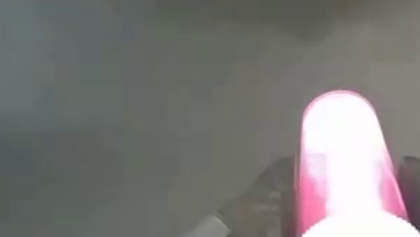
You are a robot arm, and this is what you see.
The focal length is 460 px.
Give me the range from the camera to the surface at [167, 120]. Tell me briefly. Along the camera's viewing axis, the surface at [167, 120] is 22.3 centimeters out.
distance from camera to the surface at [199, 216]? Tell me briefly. Looking through the camera, the surface at [199, 216] is about 24.3 centimeters away.
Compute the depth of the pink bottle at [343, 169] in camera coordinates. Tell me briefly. Relative to the camera, the pink bottle at [343, 169] sits at a depth of 9.4 centimeters.
